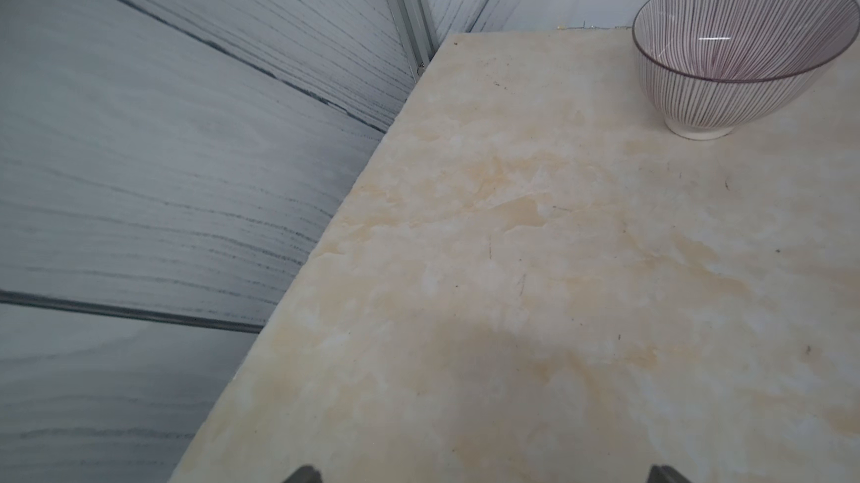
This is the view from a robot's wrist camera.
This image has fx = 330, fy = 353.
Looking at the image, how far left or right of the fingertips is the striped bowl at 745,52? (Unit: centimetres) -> 18.6 right
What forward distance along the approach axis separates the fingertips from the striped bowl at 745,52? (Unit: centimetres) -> 20.6
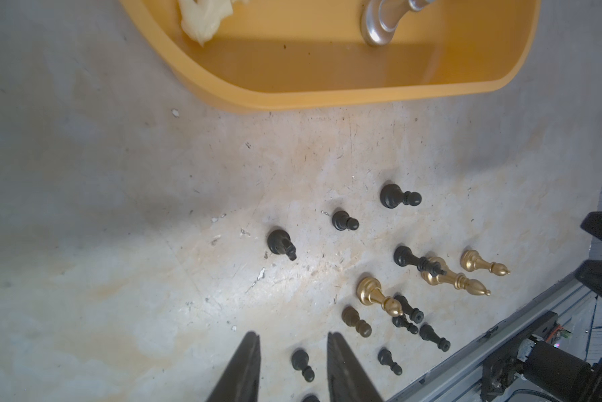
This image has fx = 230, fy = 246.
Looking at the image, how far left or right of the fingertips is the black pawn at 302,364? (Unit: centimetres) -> 1.4 right
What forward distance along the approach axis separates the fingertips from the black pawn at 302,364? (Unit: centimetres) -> 5.2
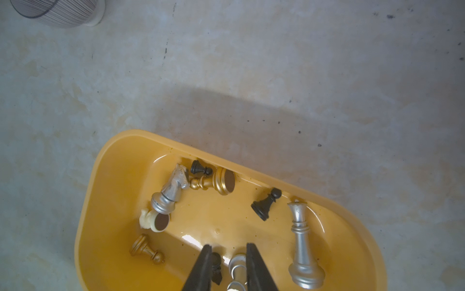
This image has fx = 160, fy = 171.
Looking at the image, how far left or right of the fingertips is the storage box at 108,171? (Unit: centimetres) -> 12.4 left
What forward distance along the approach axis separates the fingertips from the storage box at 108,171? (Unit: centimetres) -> 7.5
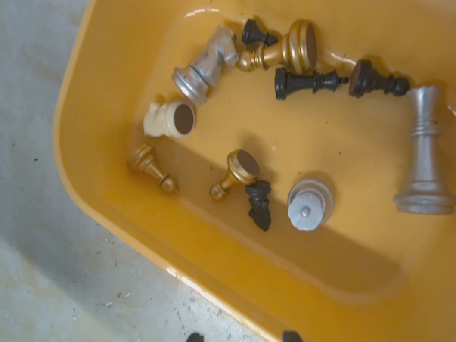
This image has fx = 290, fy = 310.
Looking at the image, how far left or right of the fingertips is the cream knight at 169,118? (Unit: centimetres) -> 5.4 left
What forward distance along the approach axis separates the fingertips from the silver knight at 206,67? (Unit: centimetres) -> 14.0
